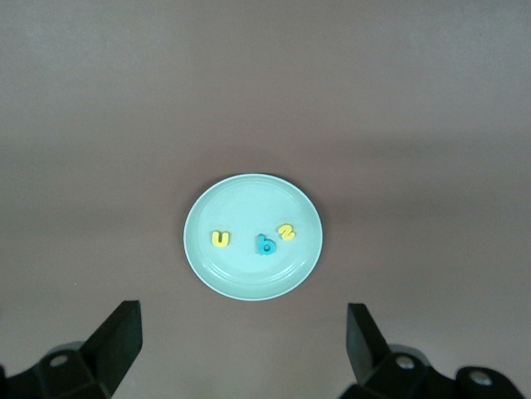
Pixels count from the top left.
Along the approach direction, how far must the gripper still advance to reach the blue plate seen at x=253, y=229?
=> Approx. 349 mm.
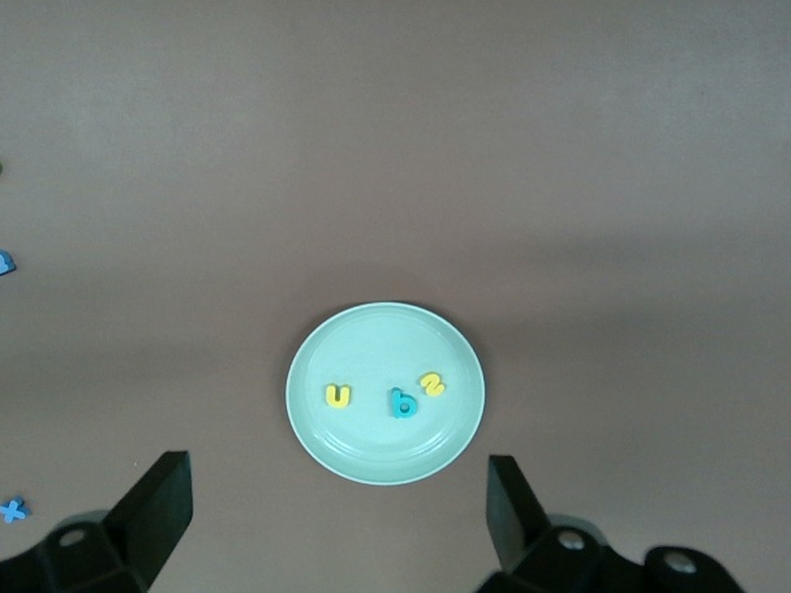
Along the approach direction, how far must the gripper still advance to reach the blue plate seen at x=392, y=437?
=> Approx. 355 mm.
